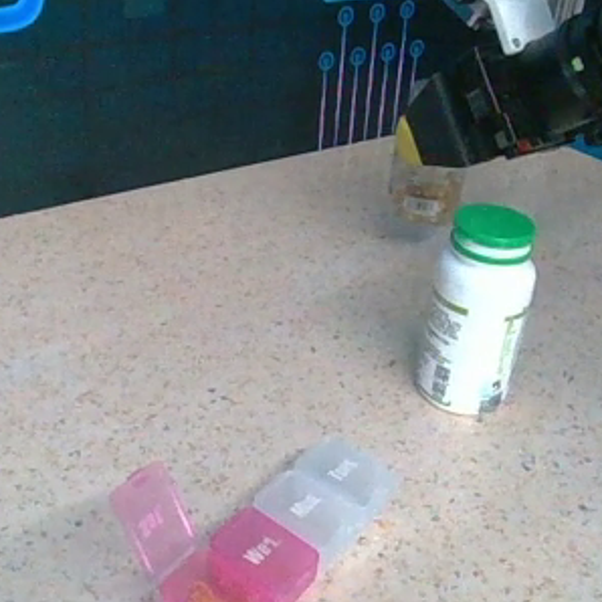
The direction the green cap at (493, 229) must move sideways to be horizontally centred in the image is left.
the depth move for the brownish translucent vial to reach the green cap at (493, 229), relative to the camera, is closer
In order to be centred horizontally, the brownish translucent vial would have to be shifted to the left.
